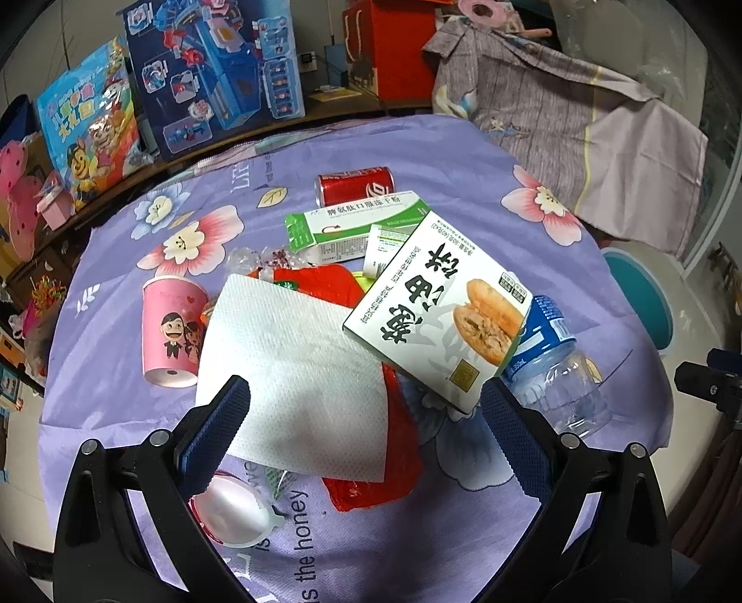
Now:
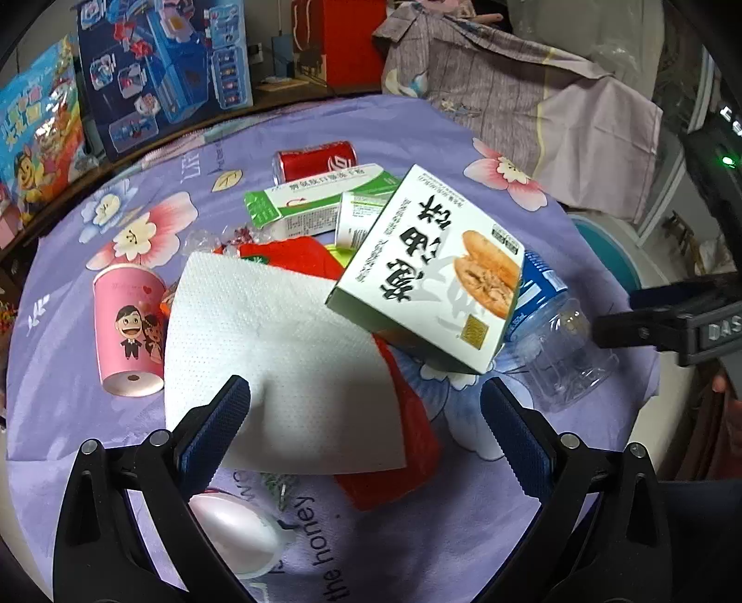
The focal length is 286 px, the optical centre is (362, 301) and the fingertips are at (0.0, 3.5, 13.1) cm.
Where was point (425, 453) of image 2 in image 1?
[405, 474]
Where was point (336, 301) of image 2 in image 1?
[348, 333]
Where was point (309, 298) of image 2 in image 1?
[329, 324]
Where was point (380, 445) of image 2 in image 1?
[365, 460]
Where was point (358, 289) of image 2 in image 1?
[361, 329]
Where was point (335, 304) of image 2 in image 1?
[348, 334]
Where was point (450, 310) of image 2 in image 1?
[443, 354]
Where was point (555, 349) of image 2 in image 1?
[557, 394]
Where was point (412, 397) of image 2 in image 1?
[405, 423]
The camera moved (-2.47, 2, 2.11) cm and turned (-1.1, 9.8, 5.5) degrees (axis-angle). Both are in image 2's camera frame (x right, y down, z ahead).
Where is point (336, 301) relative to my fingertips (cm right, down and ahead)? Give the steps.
Same point in image 1: (348, 333)
Lens distortion: small
Corrected for the turn = (348, 333) rotated by (1.1, -9.8, -5.5) degrees = (301, 332)
Parallax in x = 301 - 336 = -35 px
Pixels from centre = 301 - 362 = -61 px
Depth = (focal length * move right - pixels from centre * move ahead) / parallax = (286 * (-2.47) - (-61) * 2.11) / (-35) = (-706.42 - (-128.71)) / (-35) = -577.71 / (-35) = 16.5 cm
Right of the camera = (x - centre x) * depth / focal length = (336 - 362) * 16.5 / 286 = -1.5 cm
Down from the camera = (y - centre y) * depth / focal length = (301 - 301) * 16.5 / 286 = 0.0 cm
From the fingertips = (right, down, depth) - fingertips = (-1.5, 0.0, 16.5) - (0.0, 3.5, 13.1) = (-1.5, -3.5, 3.4) cm
Would closing now pinch that exact spot? no
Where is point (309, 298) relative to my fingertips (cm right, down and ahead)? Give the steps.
Same point in image 1: (329, 324)
Lens distortion: small
Corrected for the turn = (329, 324) rotated by (1.1, -9.8, -5.5) degrees = (280, 325)
Parallax in x = 280 - 309 = -29 px
Pixels from centre = 280 - 362 = -82 px
Depth = (focal length * move right - pixels from centre * move ahead) / parallax = (286 * (-2.47) - (-82) * 2.11) / (-29) = (-706.42 - (-173.02)) / (-29) = -533.4 / (-29) = 18.4 cm
Right of the camera = (x - centre x) * depth / focal length = (309 - 362) * 18.4 / 286 = -3.4 cm
Down from the camera = (y - centre y) * depth / focal length = (298 - 301) * 18.4 / 286 = -0.2 cm
From the fingertips = (right, down, depth) - fingertips = (-3.4, -0.2, 18.4) - (0.0, 3.5, 13.1) = (-3.4, -3.7, 5.3) cm
Would closing now pinch that exact spot? no
